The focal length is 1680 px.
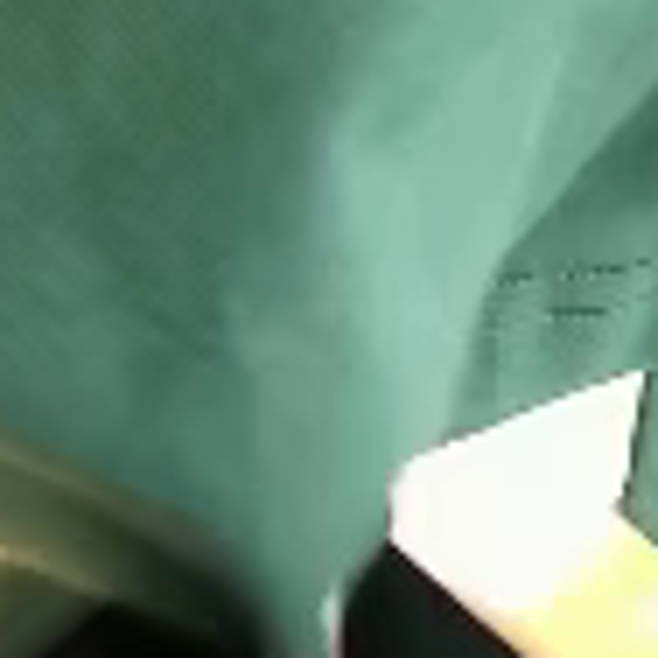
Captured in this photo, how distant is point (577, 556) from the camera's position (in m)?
0.266

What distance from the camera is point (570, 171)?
0.220m

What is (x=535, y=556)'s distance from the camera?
0.851ft

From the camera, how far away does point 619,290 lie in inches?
9.27

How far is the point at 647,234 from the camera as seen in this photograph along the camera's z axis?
0.235 meters

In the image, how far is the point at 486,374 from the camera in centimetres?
23.0

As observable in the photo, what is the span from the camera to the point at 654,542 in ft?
0.897

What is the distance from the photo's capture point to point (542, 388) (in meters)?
0.238

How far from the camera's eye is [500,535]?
0.822 feet
